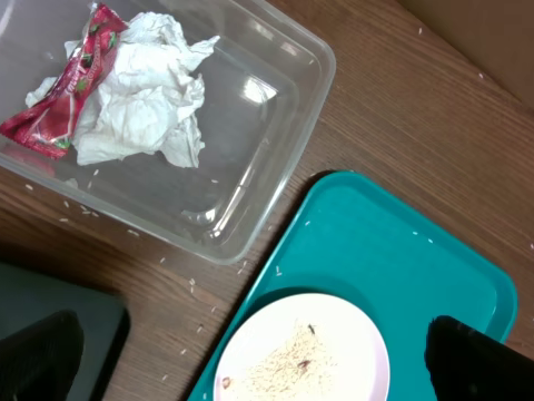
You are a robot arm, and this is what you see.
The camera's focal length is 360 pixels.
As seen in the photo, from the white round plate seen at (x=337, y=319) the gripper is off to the left.
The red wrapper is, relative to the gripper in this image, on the left.
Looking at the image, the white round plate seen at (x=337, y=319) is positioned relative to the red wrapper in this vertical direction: down.
